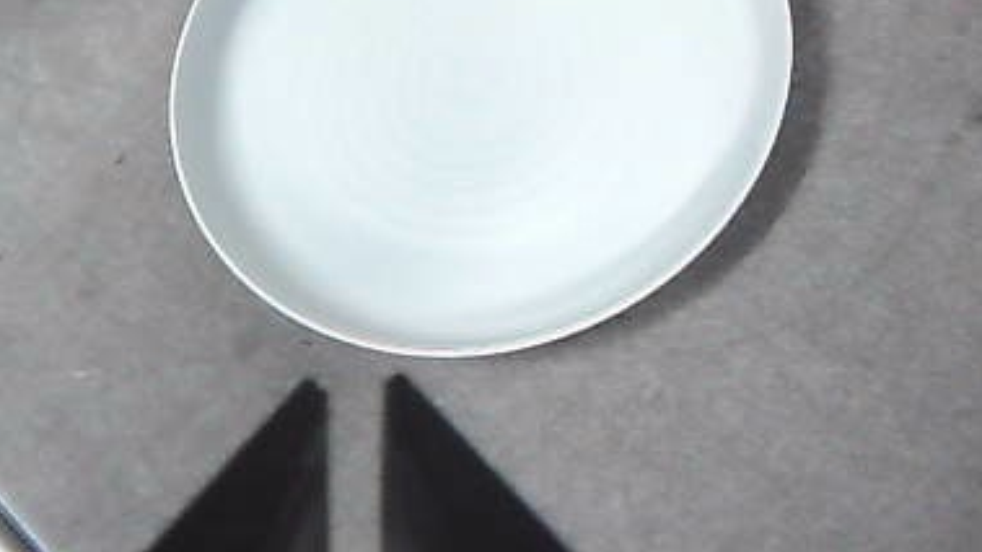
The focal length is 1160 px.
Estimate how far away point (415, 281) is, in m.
0.334
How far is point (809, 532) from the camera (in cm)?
28.2
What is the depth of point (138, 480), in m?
0.337
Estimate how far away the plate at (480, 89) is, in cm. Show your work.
Real size ≈ 18.4 cm
Edge pixels: (172, 80), (788, 80)
Size in pixels = 788 - 172 = 616 px
Distance from the camera = focal length * real size / size in pixels = 1160 * 18.4 / 616 = 34.6 cm
